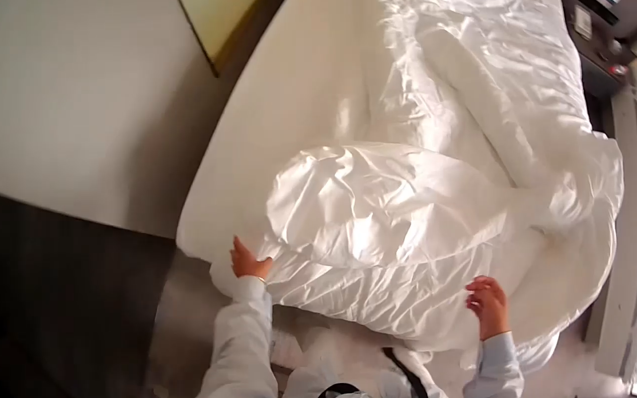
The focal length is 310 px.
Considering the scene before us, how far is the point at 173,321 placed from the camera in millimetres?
1249

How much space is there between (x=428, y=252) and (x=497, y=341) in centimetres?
32.9

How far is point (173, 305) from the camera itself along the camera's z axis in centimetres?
125.1

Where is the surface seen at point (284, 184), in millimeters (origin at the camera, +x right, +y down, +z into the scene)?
(-78, -33, 688)

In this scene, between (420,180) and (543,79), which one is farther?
(543,79)

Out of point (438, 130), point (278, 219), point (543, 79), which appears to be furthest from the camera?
point (543, 79)

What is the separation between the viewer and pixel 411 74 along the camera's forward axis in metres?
0.76

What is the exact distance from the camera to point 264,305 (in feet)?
1.79

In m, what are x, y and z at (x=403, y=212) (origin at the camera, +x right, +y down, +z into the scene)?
(0.202, 0.032, 0.706)

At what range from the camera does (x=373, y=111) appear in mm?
792

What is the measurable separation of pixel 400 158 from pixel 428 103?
0.19 meters

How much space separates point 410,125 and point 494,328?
518mm

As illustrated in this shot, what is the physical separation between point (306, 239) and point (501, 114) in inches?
27.43

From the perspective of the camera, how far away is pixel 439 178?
741mm

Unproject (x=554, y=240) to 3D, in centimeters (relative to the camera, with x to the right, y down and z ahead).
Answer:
(66.0, 12.0, 66.3)

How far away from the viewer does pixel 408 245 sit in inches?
27.45

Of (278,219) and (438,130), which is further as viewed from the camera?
(438,130)

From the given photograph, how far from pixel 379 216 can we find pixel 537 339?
0.57 metres

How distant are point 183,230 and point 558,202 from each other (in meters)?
1.07

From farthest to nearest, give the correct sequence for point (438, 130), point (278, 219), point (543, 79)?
1. point (543, 79)
2. point (438, 130)
3. point (278, 219)

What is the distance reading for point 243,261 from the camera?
64.3 centimetres

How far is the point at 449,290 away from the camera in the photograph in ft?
2.35
